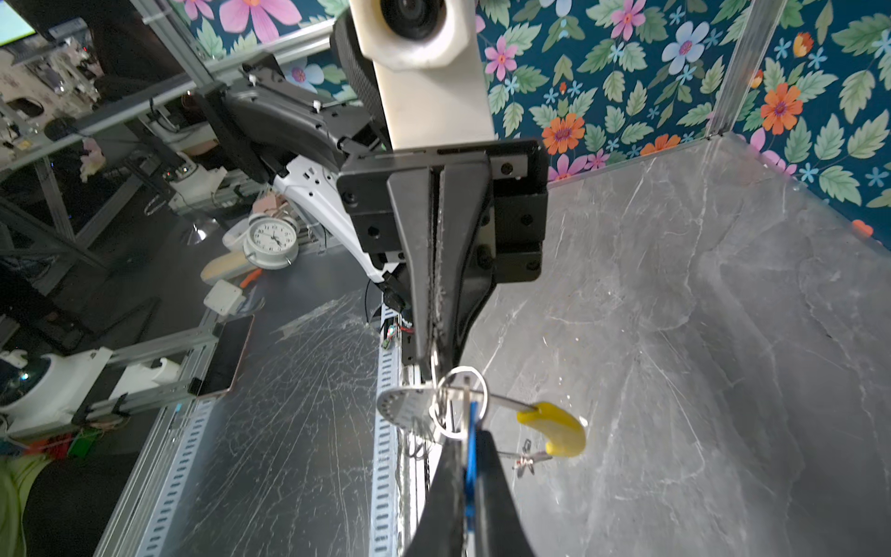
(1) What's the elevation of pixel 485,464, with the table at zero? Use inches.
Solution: It's 16.2 inches up.
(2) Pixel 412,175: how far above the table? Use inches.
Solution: Its height is 16.6 inches.
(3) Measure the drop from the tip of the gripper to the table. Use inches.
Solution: I'd estimate 15.6 inches.
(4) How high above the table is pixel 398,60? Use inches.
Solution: Its height is 18.2 inches.
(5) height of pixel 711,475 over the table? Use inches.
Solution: Its height is 0.0 inches.
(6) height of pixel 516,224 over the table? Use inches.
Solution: Its height is 15.0 inches.
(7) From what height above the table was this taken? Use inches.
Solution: The camera is at 19.6 inches.
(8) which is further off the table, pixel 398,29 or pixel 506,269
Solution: It's pixel 398,29.
